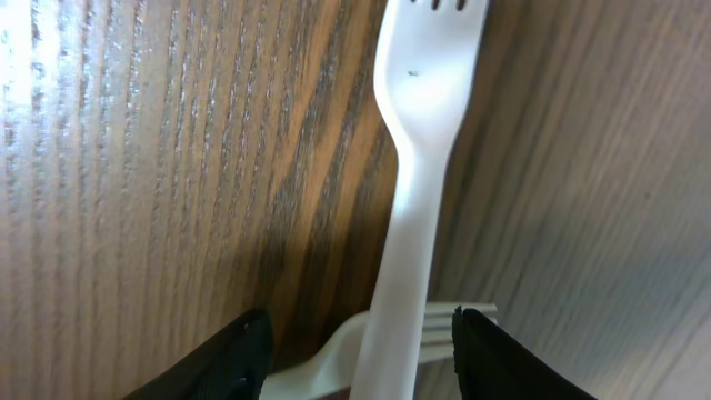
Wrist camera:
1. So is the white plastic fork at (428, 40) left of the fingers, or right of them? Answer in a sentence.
The side of the gripper that the white plastic fork at (428, 40) is on is the right.
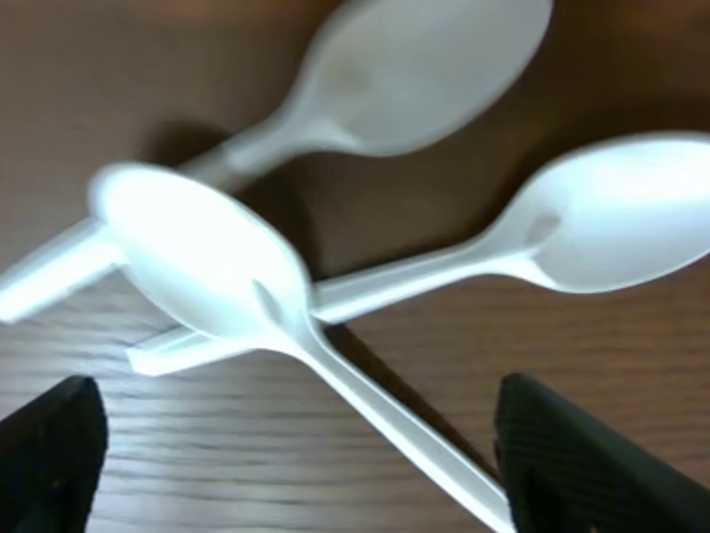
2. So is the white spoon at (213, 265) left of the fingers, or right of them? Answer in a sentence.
The side of the gripper that the white spoon at (213, 265) is on is the left.
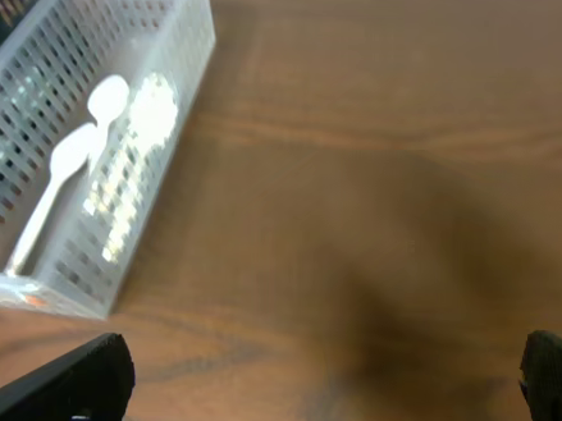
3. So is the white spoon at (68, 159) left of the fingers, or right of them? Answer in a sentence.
The side of the gripper that the white spoon at (68, 159) is on is the left.
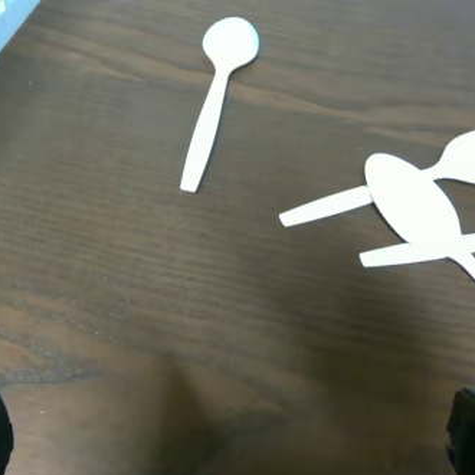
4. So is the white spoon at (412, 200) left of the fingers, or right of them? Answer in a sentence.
The side of the gripper that the white spoon at (412, 200) is on is the right.
